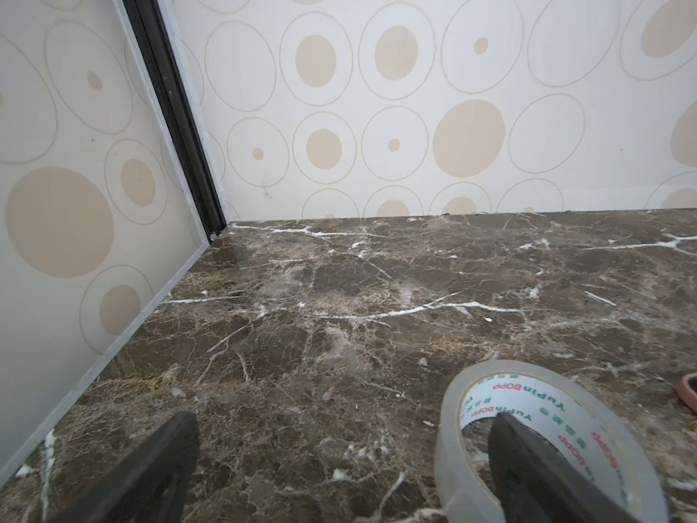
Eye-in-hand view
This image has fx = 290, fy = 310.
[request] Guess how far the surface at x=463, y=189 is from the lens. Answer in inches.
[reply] 19.2 in
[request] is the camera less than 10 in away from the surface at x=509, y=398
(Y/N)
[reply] Y
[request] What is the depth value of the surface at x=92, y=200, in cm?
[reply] 32.2 cm
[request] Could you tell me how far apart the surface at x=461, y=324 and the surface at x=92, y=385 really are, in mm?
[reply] 338 mm
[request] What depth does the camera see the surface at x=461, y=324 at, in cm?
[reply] 28.1 cm
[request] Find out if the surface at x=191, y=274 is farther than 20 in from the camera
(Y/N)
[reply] N
